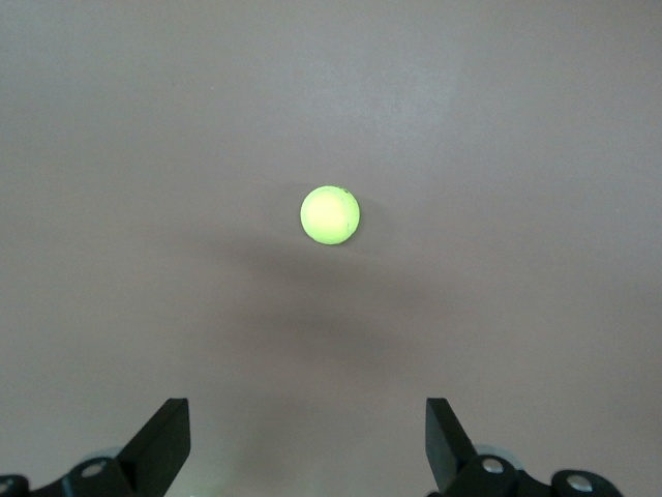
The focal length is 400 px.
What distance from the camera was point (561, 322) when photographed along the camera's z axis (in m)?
0.49

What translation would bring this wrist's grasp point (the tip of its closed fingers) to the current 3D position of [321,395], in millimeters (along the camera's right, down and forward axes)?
(-7, 126, 366)

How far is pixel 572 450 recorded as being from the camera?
0.52 metres

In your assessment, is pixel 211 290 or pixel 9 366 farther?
pixel 9 366

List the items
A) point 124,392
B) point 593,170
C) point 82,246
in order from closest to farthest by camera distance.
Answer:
point 593,170, point 82,246, point 124,392

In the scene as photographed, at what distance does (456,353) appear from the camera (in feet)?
1.66

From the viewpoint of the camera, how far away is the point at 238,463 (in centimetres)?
56.1

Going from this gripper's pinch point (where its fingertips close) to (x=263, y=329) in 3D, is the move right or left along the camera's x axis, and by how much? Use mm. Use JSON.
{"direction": "left", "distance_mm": 81}

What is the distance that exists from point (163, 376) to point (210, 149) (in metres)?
0.31

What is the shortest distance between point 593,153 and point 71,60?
1.998 ft

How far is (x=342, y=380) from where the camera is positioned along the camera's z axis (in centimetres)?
52.4

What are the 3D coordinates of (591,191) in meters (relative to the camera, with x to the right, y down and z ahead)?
(0.294, -0.071, 0.454)

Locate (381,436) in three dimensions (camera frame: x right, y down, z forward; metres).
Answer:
(0.063, 0.246, 0.536)

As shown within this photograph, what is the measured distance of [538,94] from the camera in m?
0.44

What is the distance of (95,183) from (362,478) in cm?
52.4

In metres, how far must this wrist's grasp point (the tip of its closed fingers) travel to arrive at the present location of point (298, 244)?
0.34

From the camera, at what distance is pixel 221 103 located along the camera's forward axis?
463 millimetres

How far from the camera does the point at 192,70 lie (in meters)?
0.46

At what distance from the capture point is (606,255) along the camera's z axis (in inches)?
18.39

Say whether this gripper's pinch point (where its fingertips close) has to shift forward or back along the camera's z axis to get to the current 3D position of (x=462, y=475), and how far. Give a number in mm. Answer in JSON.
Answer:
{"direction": "back", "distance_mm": 62}

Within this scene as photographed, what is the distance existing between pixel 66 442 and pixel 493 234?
65.6 cm

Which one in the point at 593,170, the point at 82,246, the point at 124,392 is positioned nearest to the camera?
the point at 593,170

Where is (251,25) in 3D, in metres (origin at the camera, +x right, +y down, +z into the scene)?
(-0.092, -0.254, 0.444)

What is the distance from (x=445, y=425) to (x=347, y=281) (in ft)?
1.22

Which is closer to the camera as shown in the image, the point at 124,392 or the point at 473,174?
the point at 473,174

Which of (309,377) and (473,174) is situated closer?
(473,174)

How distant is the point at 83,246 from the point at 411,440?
499 millimetres
